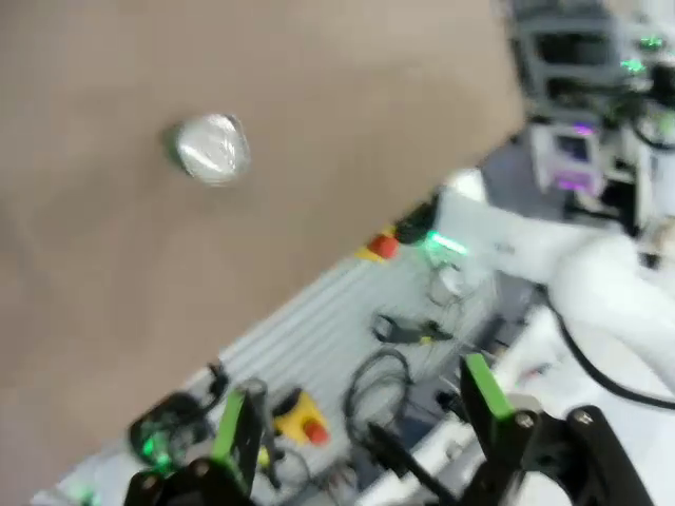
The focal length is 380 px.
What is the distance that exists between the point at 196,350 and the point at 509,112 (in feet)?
2.19

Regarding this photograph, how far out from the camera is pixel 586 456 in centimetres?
7.9

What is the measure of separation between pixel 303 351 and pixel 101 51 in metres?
0.58

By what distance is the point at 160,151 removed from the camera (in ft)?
1.13

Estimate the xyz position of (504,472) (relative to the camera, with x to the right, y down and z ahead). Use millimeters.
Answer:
(39, 48, 78)

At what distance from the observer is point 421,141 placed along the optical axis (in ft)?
1.74

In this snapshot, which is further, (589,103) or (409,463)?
(589,103)

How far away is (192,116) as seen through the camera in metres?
0.35

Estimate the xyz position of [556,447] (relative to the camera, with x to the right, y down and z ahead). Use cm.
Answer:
(5.9, 4.8, 8.7)

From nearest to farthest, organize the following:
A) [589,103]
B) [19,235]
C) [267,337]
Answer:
[19,235] → [267,337] → [589,103]

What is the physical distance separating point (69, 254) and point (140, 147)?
133 mm

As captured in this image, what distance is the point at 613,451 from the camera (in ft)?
0.24

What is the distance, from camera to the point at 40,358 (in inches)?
12.82

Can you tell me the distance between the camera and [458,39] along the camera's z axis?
51.1 centimetres

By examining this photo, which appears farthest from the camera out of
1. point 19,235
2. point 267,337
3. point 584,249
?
point 267,337

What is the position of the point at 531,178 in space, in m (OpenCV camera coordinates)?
(1.328, -0.675, 2.445)

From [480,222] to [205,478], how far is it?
714 millimetres

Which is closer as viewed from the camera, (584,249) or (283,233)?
(283,233)

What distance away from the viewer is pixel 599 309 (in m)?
0.50

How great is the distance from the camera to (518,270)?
2.157 ft

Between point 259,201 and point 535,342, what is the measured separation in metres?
0.93

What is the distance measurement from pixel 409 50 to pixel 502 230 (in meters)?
0.38

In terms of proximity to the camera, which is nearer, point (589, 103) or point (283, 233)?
point (283, 233)
